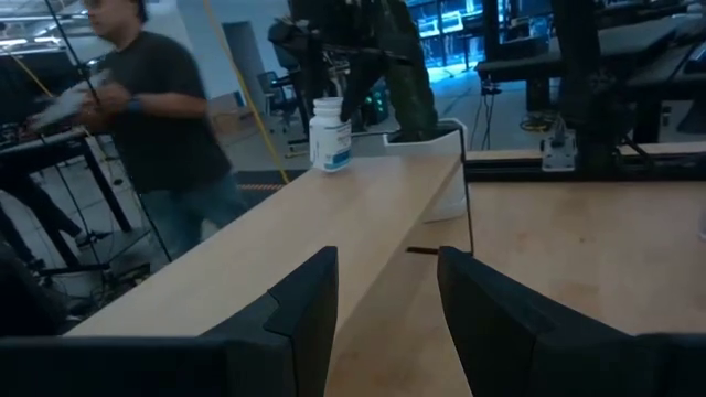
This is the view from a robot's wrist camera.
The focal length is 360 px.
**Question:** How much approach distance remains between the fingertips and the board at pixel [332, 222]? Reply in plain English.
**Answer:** 0.210 m forward.

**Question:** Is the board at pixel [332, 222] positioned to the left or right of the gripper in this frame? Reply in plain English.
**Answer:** The answer is left.

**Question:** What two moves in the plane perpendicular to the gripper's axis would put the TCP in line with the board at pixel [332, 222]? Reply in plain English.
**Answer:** Move the gripper 0.033 m left and 0.076 m down.

